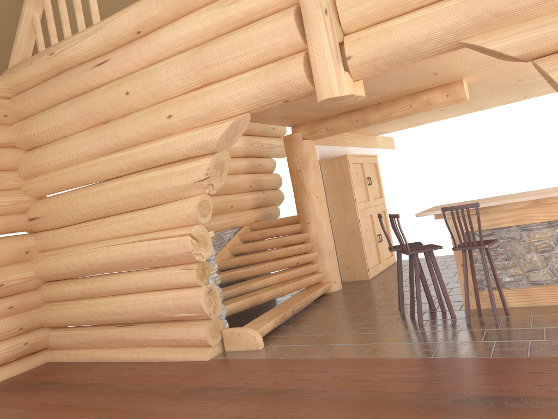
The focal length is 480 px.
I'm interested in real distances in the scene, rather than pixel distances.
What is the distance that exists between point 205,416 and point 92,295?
11.1ft

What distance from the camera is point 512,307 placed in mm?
5654

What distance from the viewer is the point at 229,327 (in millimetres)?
7358

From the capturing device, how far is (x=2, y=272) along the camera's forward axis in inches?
271

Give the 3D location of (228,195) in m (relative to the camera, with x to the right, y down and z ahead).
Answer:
(-0.92, -0.25, 8.80)

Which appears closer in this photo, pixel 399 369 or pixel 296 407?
pixel 296 407

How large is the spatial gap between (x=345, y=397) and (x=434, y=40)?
10.4ft

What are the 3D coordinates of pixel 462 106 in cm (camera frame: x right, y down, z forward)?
(384, -216, 1011)

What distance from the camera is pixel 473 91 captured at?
852 centimetres

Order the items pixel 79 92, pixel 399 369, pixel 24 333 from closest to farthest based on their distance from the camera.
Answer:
pixel 399 369 → pixel 79 92 → pixel 24 333

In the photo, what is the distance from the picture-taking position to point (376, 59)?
179 inches

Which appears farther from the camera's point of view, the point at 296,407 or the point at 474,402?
the point at 296,407

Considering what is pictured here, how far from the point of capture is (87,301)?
6.89 m

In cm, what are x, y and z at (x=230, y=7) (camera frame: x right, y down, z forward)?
(-53, -220, 528)

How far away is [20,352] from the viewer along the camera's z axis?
22.7 feet

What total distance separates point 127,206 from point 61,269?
1.48 meters

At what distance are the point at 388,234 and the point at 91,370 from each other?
665cm

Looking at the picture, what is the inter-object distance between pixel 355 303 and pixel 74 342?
418 centimetres

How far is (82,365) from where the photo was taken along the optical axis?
6.70m

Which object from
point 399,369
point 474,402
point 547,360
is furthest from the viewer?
point 399,369

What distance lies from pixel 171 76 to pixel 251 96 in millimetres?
1144

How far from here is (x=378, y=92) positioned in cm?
708
